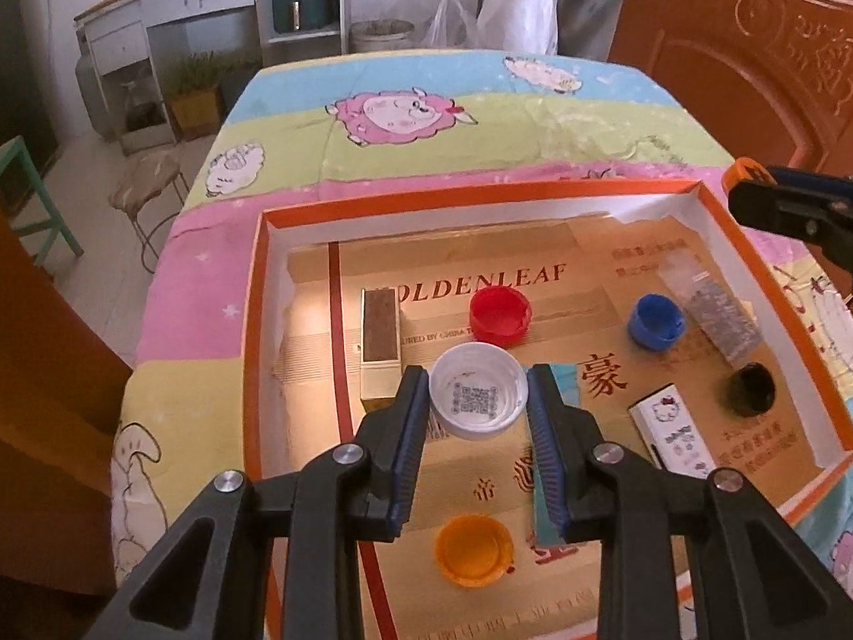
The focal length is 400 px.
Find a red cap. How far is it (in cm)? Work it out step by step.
Location: (500, 317)
Edge pixels: (469, 306), (530, 323)
Apparent size = √((530 - 469)² + (323 - 306)²) = 63 px
True size ≈ 3.1 cm
Distance from the camera = focal length · true size / apparent size = 400 · 3.1 / 63 = 19.7 cm
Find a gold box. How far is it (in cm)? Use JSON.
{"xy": [379, 346], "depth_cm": 16.9}
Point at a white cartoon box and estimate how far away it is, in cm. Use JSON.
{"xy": [674, 435], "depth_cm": 16.0}
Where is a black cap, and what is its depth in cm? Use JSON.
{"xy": [749, 389], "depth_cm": 17.9}
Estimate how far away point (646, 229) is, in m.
0.266
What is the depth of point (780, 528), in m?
0.046
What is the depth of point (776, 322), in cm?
20.9
